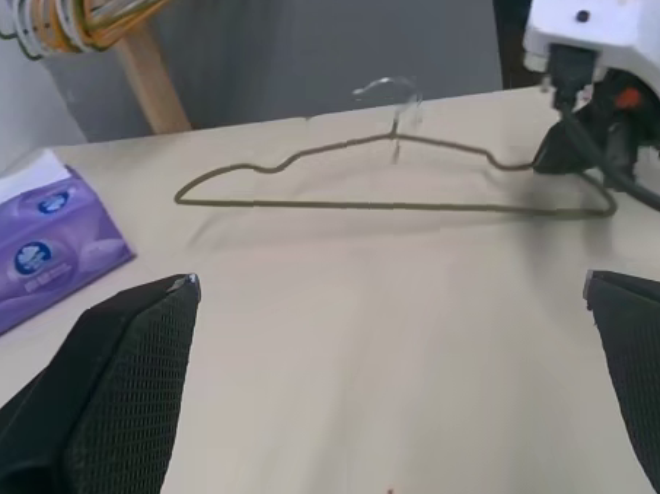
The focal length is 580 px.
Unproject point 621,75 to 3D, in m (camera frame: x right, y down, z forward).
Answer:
(0.144, -0.085, 0.274)

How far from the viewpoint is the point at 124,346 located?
74 millimetres

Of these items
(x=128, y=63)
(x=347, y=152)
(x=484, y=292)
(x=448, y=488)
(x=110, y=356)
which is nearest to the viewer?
(x=110, y=356)

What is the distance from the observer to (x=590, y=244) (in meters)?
0.298

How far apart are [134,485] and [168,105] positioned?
25.99 inches

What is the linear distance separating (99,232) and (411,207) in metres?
0.227

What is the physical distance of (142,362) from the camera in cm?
7.7

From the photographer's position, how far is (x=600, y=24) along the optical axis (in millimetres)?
255

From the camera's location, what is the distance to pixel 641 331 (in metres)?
0.085

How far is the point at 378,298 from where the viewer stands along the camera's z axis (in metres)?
0.317

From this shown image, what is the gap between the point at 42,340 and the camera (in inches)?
15.29

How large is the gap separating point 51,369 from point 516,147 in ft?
1.255

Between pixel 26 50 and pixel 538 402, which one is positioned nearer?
pixel 538 402

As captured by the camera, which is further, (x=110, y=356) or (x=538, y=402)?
(x=538, y=402)

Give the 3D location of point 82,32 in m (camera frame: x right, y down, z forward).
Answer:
(-0.205, -0.178, 0.472)

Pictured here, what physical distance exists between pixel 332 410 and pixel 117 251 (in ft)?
0.802

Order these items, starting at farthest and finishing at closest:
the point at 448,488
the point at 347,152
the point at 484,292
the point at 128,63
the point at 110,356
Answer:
the point at 128,63 → the point at 347,152 → the point at 484,292 → the point at 448,488 → the point at 110,356

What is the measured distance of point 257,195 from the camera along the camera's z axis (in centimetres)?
46.5

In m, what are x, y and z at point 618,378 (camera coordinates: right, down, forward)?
(0.048, 0.022, 0.093)

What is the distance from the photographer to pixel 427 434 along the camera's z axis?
234 mm

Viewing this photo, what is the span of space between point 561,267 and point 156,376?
0.254 metres

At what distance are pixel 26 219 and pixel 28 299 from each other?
0.057 m

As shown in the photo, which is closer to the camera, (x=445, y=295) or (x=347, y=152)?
(x=445, y=295)
